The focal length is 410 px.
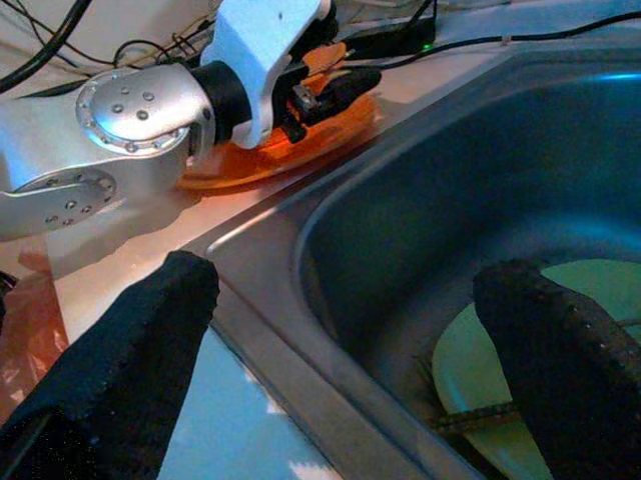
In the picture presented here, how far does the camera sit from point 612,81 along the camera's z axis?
331mm

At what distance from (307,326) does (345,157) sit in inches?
6.70

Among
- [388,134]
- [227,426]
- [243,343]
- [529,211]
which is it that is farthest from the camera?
[529,211]

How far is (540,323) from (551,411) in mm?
16

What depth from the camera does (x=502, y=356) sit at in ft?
0.297

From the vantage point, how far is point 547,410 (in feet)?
0.247

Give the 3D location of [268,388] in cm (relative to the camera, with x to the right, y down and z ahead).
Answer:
(-2.1, 6.3, 16.6)

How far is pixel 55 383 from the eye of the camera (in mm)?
59

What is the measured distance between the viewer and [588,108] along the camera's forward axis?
345mm

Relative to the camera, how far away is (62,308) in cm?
26.3

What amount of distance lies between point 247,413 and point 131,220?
241 mm

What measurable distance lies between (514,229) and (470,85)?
14.7 cm

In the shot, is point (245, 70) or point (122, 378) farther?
point (245, 70)

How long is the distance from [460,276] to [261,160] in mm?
214

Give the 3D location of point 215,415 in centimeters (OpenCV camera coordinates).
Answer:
(-4.2, 7.4, 16.4)

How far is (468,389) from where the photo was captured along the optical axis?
297 millimetres

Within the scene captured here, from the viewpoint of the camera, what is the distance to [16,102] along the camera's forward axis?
19.3cm

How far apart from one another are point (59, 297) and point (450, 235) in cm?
31.8

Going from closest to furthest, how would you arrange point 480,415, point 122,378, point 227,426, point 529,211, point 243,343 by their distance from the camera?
point 122,378, point 227,426, point 243,343, point 480,415, point 529,211

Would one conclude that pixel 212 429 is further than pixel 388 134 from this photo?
No

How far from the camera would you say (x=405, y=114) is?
37.6 cm

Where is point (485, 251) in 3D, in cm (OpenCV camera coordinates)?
(16.3, 1.6, 39.2)

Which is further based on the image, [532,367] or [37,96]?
[37,96]
